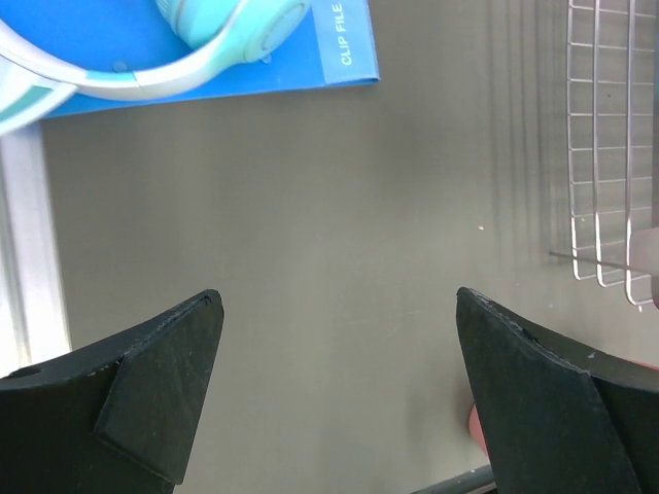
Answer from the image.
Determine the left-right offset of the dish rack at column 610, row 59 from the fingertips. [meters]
Right 0.270 m.

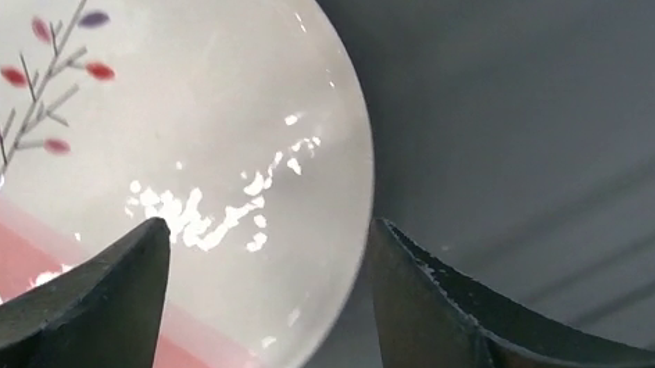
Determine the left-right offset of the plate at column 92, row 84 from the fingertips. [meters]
Left 0.075 m.

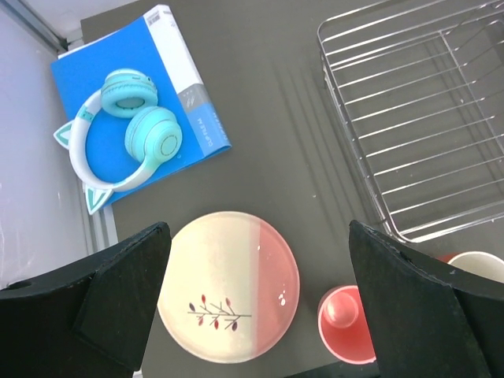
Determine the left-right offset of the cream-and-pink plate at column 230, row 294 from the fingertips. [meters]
Left 0.038 m.

